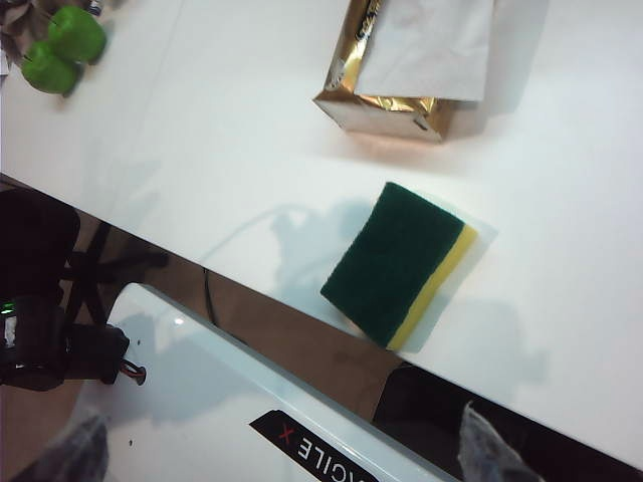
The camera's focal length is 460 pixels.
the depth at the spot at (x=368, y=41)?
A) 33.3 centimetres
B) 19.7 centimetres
A
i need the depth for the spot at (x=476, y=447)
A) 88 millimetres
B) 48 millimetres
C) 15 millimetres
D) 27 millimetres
A
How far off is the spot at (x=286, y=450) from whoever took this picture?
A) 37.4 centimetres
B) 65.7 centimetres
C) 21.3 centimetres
A
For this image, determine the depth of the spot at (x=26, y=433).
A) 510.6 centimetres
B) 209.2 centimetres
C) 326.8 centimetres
B
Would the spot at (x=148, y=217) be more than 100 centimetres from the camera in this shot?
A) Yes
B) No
B
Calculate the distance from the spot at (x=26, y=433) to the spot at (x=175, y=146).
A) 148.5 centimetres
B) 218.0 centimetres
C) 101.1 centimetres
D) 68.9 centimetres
B
